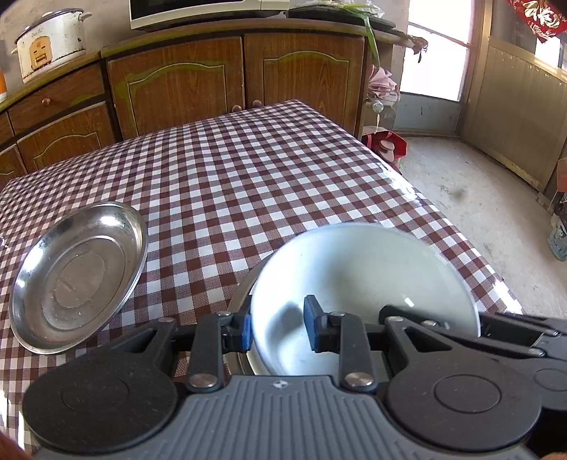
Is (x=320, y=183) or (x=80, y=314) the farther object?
(x=320, y=183)

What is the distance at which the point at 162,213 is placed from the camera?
1.024ft

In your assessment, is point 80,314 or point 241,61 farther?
point 241,61

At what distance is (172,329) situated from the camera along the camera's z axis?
0.282ft

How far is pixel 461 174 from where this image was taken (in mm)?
1235

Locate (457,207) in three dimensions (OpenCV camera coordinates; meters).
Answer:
(0.811, -0.145, 1.017)

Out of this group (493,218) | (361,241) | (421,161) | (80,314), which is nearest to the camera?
(361,241)

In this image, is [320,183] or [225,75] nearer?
[320,183]

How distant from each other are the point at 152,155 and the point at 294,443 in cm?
49.6

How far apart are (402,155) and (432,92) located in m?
0.923

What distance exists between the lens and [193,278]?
240 mm

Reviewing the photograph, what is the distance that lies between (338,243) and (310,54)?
67.1cm

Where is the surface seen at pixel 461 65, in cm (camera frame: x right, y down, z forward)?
(133.2, -129.2, 129.3)

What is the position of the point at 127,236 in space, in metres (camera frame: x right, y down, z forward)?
(-0.173, -0.003, 0.257)

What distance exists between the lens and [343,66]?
0.633 m

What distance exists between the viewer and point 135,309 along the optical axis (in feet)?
0.699

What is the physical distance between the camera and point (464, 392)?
4.8 centimetres

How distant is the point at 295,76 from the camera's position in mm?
627

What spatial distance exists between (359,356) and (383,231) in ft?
0.330

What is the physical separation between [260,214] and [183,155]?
0.693ft

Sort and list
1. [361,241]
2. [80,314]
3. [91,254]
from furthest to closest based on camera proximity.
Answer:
[91,254] > [80,314] > [361,241]

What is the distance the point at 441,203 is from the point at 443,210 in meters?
0.051

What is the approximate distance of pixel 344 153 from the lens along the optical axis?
0.414m
